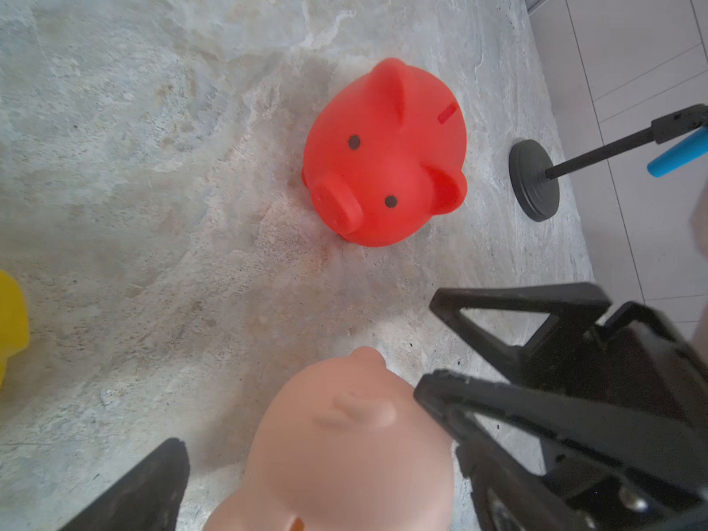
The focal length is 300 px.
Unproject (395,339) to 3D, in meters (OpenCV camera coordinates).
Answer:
(0.035, 0.062, 0.262)

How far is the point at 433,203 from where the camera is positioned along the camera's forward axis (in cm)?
18.3

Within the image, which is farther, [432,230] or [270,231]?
[432,230]

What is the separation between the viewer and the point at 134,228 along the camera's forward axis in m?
0.162

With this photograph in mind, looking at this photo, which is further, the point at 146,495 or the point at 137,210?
the point at 137,210

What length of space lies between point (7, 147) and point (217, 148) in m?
0.103

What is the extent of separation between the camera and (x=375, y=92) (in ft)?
0.544

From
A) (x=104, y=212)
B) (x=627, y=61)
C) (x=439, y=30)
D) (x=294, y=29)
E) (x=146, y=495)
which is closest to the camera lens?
(x=146, y=495)

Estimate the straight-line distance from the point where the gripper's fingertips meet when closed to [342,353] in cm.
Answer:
13.6

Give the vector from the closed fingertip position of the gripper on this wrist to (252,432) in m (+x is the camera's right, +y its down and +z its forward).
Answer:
(-0.056, 0.045, 0.086)

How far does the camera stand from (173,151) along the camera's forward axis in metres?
0.182

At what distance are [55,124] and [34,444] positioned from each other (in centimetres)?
15.2

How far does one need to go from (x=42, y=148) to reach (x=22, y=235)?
4.5 centimetres

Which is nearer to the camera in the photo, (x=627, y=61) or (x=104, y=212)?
(x=104, y=212)

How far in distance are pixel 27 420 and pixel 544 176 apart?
590 millimetres

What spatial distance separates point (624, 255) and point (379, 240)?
1.920 ft

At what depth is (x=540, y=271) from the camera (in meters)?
0.450

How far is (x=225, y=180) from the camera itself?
19.9 cm

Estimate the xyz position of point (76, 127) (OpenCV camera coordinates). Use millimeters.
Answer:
(-154, -72, 155)

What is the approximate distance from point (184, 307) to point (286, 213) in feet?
0.307

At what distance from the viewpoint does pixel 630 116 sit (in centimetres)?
54.4

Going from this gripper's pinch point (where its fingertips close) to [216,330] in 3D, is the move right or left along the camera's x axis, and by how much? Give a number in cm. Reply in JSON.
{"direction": "left", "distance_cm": 7.8}

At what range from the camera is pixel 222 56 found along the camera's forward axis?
0.704 feet

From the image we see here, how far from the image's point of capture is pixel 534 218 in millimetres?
462

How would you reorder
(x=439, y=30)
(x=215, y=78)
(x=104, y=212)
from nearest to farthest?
(x=104, y=212), (x=215, y=78), (x=439, y=30)

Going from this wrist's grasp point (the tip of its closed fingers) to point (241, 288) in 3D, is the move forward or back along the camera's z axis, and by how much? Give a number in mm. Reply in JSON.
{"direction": "forward", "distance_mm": 99}

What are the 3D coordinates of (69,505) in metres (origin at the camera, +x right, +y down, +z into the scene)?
(-0.135, 0.106, 0.124)
